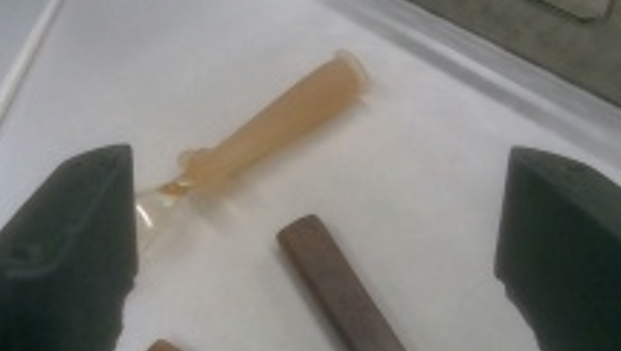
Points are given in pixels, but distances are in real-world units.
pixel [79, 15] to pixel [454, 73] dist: 18.5 cm
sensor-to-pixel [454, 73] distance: 26.4 cm
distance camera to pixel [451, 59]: 26.9 cm
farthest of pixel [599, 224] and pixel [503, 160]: Pixel [503, 160]
